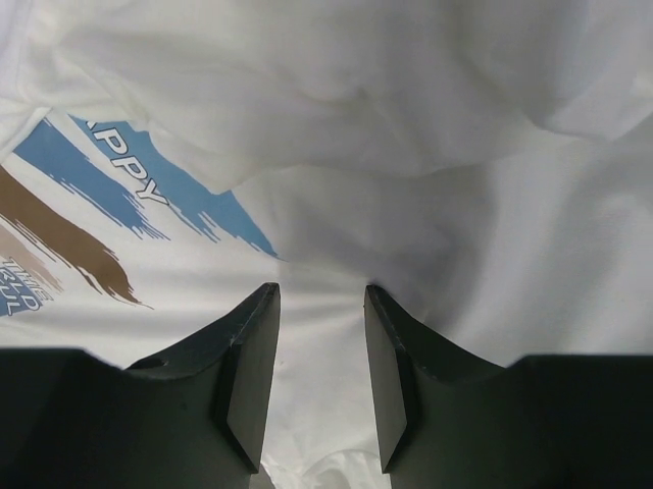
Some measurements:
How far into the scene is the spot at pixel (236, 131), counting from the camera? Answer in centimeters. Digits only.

12.9

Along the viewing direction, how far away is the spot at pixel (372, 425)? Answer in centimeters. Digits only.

19.1

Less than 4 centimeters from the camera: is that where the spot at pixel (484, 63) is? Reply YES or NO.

NO

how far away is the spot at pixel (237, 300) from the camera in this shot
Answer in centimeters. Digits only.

17.6

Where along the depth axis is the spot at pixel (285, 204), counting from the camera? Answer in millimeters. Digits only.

140

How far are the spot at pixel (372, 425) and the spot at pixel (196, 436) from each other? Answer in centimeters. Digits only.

14.8

